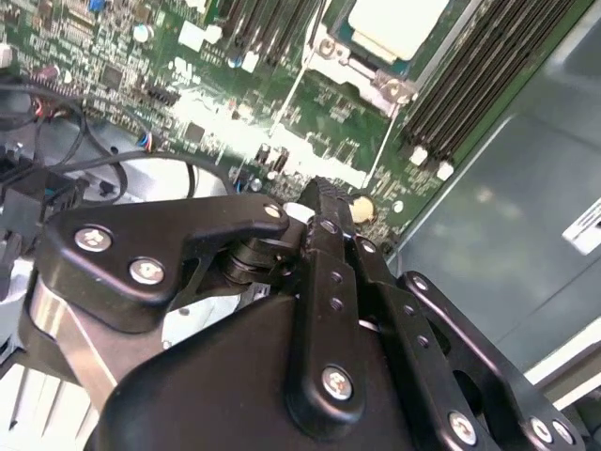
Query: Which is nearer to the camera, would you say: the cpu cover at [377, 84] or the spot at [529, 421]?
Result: Pretty sure it's the spot at [529, 421].
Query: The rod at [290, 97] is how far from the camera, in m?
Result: 0.230 m from the camera.
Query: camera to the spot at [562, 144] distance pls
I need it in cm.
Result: Maybe 17.7 cm.
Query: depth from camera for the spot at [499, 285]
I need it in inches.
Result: About 6.9 in from the camera.
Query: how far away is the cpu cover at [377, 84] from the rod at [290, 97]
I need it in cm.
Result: They're about 5.2 cm apart.
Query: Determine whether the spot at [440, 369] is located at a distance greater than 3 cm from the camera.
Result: Yes
